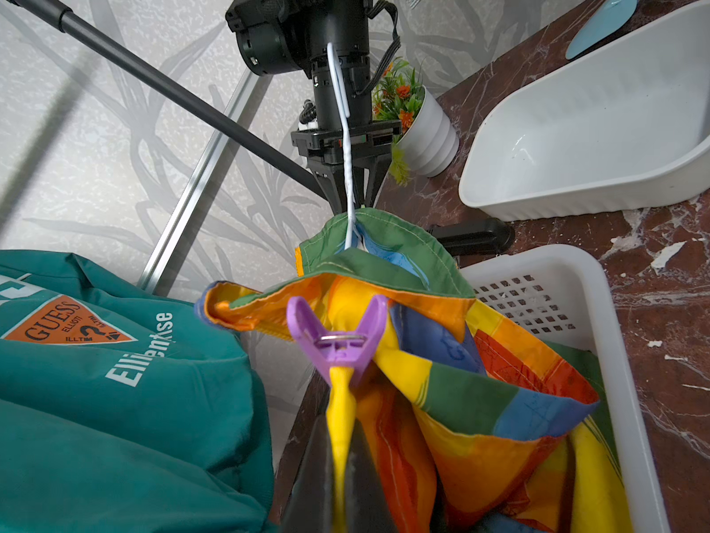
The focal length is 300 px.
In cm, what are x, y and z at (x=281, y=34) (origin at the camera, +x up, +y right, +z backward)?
(19.6, -6.8, -26.8)

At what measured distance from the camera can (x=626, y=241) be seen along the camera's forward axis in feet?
0.966

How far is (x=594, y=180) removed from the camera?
0.341 m

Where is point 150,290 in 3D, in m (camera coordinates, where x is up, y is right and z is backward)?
(-0.042, -0.382, -0.544)

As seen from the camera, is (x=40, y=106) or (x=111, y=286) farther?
(x=40, y=106)

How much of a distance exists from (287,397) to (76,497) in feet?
1.945

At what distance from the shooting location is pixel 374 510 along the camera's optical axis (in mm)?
61

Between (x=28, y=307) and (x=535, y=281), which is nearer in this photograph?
(x=535, y=281)

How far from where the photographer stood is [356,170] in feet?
1.058

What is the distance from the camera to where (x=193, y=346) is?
0.369 meters

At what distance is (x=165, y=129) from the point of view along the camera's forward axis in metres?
0.584

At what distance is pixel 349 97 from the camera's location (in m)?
0.273

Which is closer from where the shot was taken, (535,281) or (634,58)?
(535,281)

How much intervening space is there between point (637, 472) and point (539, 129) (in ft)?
1.318

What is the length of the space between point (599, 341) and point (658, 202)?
0.555 feet

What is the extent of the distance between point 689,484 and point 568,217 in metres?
0.236

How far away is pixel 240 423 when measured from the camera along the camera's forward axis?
289 millimetres
